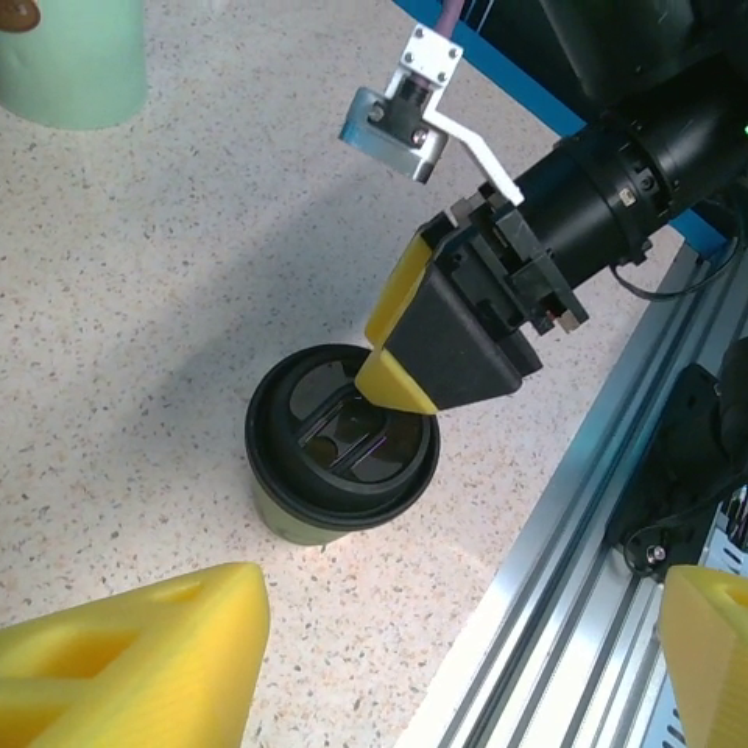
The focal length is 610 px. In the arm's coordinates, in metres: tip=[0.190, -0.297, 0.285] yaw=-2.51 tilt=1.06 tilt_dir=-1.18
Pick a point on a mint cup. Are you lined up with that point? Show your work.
Mint cup: at (66, 63)
Spot straight below the gripper: (257, 687)
Gap right in the picture ≈ -0.184 m
Gap up in the picture ≈ 0.339 m
Picture right, in the arm's axes = (cos(yaw), sin(yaw)) = (cos(-2.51), sin(-2.51)) = (-0.807, -0.590)
Picture up, in the arm's axes = (-sin(yaw), cos(yaw)) = (0.590, -0.807)
Move = gap right × picture right + gap up × picture up = -0.184 × (-0.807, -0.590) + 0.339 × (0.590, -0.807) = (0.348, -0.165) m
Goal = tip + move = (0.190, -0.297) + (0.348, -0.165) = (0.538, -0.462) m
Distance to move = √(0.348² + (-0.165)²) = 0.385 m
Lined up (within 0.02 m)? 0.385 ≥ 0.02, so no
